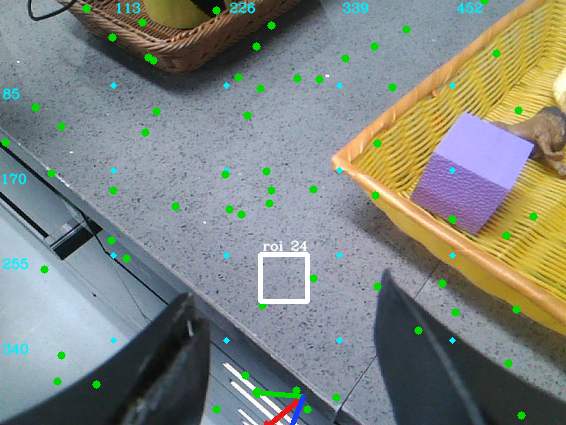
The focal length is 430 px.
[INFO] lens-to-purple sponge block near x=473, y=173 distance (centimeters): 31.6
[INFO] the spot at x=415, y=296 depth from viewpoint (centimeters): 33.8
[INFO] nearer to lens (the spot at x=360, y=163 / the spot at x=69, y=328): spot at x=360, y=163
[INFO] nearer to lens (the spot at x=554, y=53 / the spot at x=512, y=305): spot at x=512, y=305
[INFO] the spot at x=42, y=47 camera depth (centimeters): 54.2
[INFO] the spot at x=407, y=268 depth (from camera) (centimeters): 35.3
